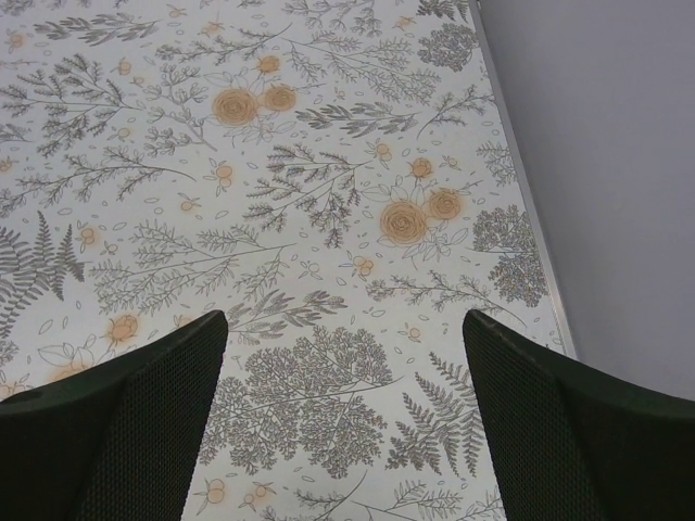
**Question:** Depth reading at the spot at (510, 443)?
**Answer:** Its depth is about 0.107 metres.

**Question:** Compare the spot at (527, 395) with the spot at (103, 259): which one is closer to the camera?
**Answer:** Looks like the spot at (527, 395).

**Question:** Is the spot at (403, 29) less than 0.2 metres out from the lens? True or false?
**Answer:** false

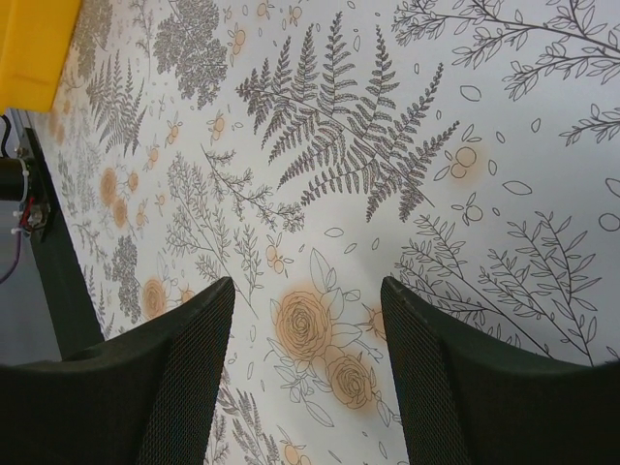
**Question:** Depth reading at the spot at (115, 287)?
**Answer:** Its depth is about 0.377 metres.

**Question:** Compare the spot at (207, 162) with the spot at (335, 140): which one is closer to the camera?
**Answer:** Looks like the spot at (335, 140).

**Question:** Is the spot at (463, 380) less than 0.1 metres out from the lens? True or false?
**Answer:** true

